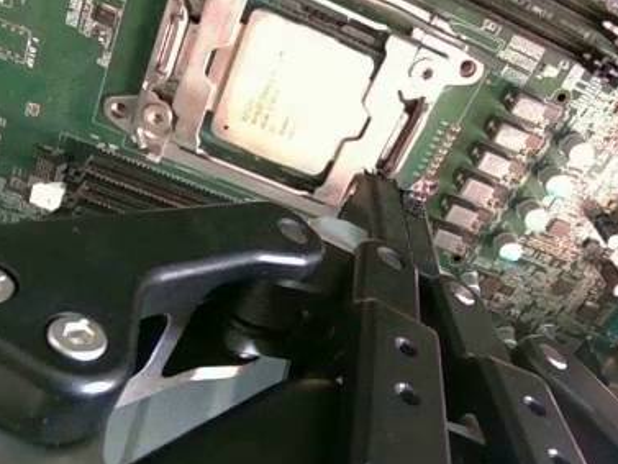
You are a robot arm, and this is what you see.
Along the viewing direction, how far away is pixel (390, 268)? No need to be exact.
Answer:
about 0.12 metres
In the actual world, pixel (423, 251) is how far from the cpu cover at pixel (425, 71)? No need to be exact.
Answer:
about 0.08 metres
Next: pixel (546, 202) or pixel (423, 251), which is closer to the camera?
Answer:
pixel (423, 251)
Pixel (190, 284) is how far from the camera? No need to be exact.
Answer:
about 0.09 metres
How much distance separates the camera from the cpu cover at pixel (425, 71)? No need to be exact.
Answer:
about 0.19 metres
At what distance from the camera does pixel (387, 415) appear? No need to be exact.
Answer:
about 0.08 metres
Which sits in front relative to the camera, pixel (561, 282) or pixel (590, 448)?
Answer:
pixel (590, 448)
